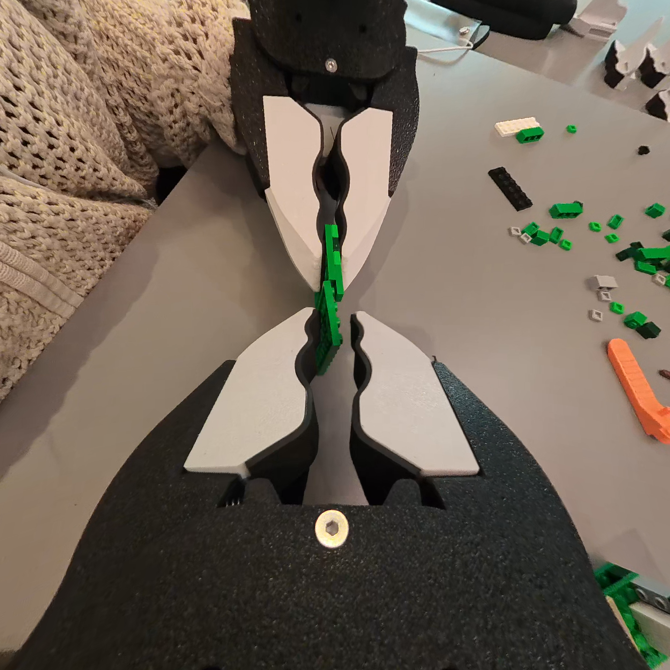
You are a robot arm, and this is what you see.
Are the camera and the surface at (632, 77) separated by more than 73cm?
no
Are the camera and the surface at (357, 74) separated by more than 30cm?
no
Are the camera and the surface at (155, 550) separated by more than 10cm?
no
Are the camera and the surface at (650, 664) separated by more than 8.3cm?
yes
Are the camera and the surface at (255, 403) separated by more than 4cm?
yes
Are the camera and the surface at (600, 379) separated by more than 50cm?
no
